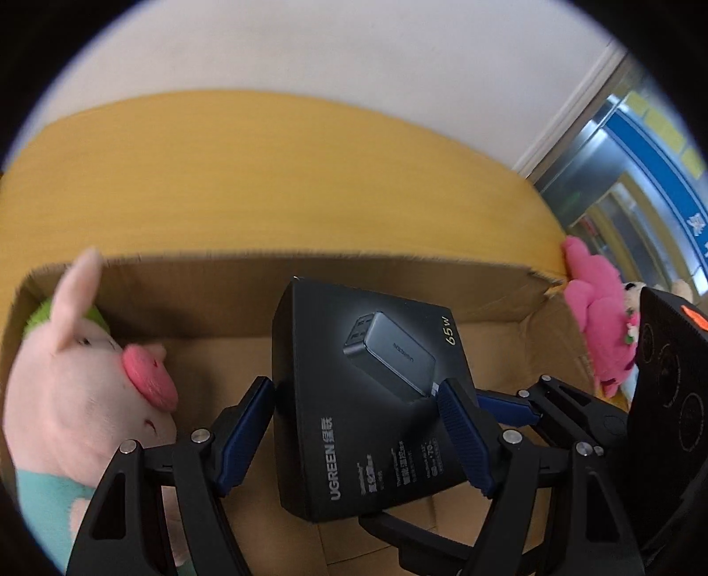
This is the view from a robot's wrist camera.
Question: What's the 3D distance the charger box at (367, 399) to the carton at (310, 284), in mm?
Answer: Approx. 52 millimeters

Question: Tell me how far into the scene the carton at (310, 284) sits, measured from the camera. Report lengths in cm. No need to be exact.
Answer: Approx. 11 centimeters

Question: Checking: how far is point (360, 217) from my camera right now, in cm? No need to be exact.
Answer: Approx. 28 centimeters

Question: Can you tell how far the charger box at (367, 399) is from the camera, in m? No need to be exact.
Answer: Approx. 0.10 meters

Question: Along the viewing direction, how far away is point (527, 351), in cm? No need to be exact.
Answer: Approx. 26 centimeters

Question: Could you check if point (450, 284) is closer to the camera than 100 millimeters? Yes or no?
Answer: No

